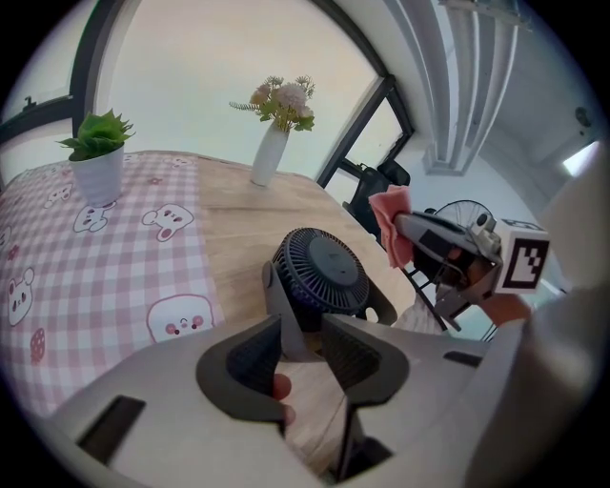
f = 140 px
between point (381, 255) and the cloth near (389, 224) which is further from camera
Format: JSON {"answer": "point (381, 255)"}
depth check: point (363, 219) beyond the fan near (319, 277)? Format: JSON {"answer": true}
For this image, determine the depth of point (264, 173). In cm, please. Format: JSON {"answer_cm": 40.3}
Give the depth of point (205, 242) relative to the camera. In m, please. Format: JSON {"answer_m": 0.209}
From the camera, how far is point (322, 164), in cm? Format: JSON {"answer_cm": 120.6}
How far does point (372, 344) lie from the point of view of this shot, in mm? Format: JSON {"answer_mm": 62}
